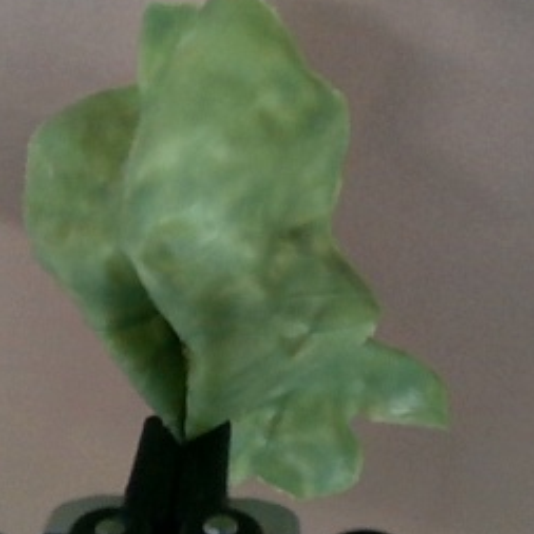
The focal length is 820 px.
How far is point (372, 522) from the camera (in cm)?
30.2
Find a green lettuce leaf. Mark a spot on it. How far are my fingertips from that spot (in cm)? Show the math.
Where the fingertips would meet: pixel (185, 489), depth ≈ 16.4 cm
Green lettuce leaf: pixel (220, 214), depth ≈ 12.9 cm
Forward = object depth − fingertip depth = 12.9 − 16.4 = -3.5 cm
Right of the fingertips ≈ 0.8 cm
Down from the fingertips ≈ -5.7 cm
Total distance = √(forward² + right² + down²) = √((-3.5)² + 0.8² + (-5.7)²) = 6.7 cm
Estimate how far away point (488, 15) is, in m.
0.217
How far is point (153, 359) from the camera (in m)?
0.147
